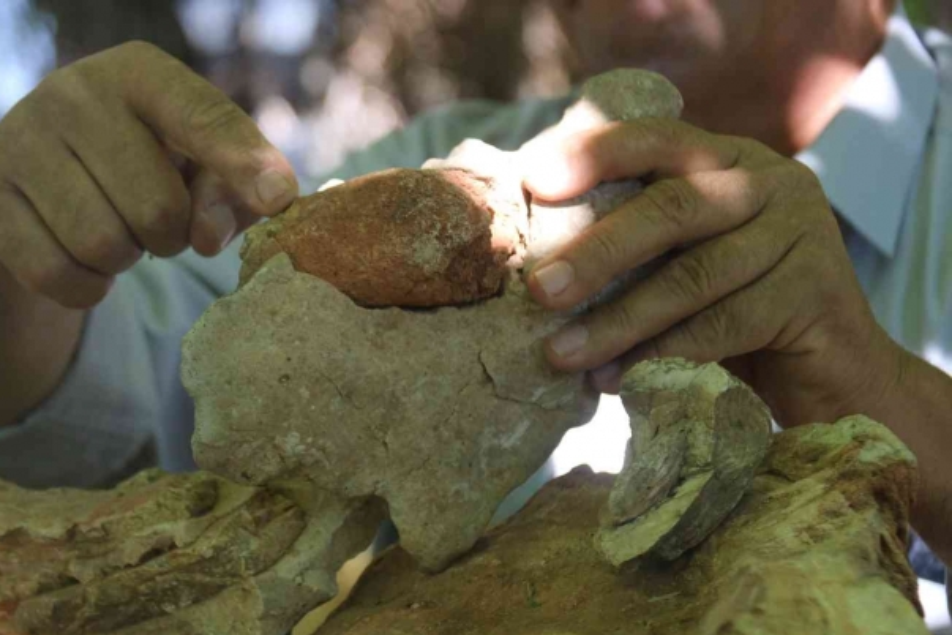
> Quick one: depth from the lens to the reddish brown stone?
50.8 cm
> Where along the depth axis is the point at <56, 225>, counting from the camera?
59.7 cm
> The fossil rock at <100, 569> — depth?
54.2 cm
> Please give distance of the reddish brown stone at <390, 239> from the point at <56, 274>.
16.4 cm
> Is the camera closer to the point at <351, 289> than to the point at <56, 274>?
yes
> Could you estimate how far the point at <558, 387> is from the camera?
54.3 cm
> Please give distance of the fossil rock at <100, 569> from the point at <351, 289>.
13.3 cm
